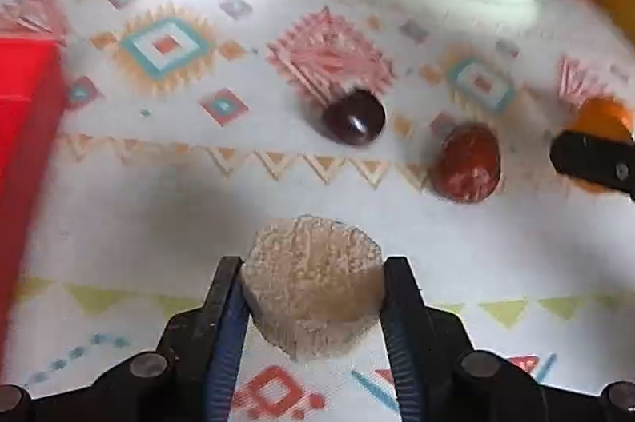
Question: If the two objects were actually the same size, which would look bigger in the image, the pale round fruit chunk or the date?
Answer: The pale round fruit chunk

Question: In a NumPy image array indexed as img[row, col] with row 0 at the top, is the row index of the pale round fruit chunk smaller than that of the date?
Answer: No

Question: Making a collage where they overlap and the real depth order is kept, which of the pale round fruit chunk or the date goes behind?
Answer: The date

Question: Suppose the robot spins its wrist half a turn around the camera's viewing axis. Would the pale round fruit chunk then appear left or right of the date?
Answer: Right

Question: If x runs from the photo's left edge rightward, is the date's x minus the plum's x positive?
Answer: Yes

